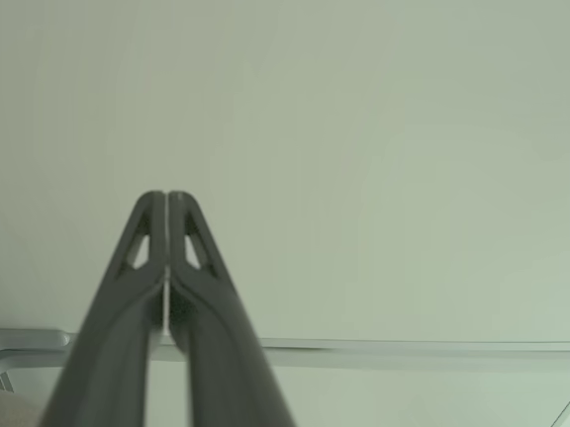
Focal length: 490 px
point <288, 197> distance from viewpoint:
71 cm.
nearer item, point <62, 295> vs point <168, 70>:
Point <168, 70>.
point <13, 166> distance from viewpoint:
63 cm.
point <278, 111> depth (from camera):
62 cm.
